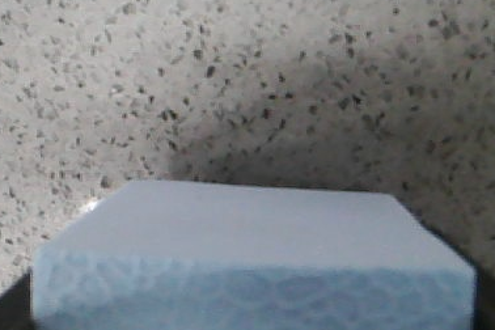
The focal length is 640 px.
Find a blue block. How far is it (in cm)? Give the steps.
Location: (199, 308)
Endpoints: (33, 307), (473, 307)
Apparent size = 473 - 33 = 440 px
Physical size ≈ 5.9 cm
Depth = focal length × physical size / apparent size = 640 × 5.9 / 440 = 8.6 cm
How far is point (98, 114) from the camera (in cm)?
16.1
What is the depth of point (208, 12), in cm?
15.4
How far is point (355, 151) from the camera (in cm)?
15.0
